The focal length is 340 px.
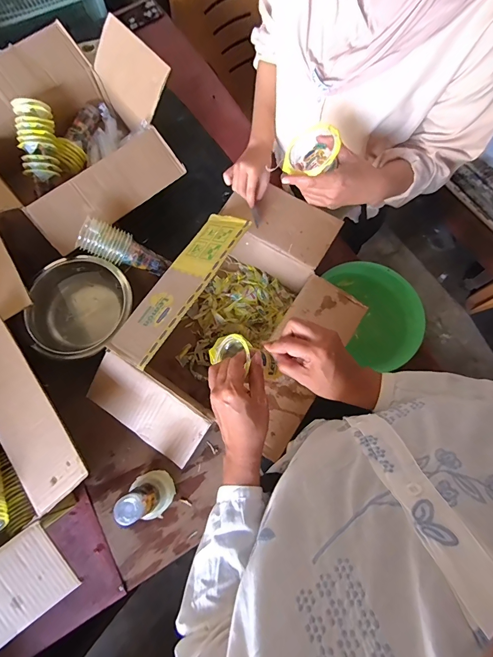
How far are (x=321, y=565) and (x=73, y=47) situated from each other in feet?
3.528

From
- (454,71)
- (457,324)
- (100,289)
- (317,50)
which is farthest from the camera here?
(457,324)

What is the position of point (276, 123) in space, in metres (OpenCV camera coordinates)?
(0.058, -0.399, 0.668)

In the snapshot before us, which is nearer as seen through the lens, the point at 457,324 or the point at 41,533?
the point at 41,533

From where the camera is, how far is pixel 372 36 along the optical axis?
463 mm

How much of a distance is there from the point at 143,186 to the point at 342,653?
80.6 cm

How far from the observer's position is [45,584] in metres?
0.526

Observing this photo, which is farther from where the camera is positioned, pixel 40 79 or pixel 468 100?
pixel 40 79

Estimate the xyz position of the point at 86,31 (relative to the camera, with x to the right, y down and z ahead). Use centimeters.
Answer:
(-64.8, -120.2, 139.0)

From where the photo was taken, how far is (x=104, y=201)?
74.4 centimetres

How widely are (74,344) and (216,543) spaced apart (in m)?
0.537

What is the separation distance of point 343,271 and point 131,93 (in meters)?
0.608

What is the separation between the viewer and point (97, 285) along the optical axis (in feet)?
2.581

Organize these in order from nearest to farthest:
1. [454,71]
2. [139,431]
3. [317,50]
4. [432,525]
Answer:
[432,525] < [454,71] < [317,50] < [139,431]

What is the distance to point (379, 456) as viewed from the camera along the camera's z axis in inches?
10.83

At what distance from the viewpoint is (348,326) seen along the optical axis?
2.128ft

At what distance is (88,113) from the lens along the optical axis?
0.842 meters

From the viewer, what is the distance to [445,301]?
4.982 ft

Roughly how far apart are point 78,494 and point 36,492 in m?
0.127

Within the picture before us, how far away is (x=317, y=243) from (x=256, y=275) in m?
0.156

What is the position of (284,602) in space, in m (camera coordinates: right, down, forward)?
(0.024, 0.174, 0.218)

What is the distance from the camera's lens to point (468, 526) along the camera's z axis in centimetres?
20.5
